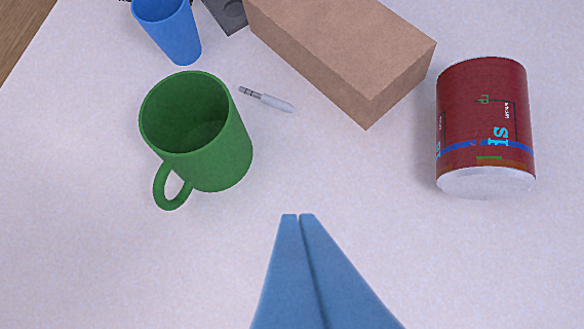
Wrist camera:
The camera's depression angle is 67°.
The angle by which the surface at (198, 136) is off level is 0°.
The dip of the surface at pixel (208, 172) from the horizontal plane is 90°.
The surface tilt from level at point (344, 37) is 0°.
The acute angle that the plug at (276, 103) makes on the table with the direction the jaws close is 29°.
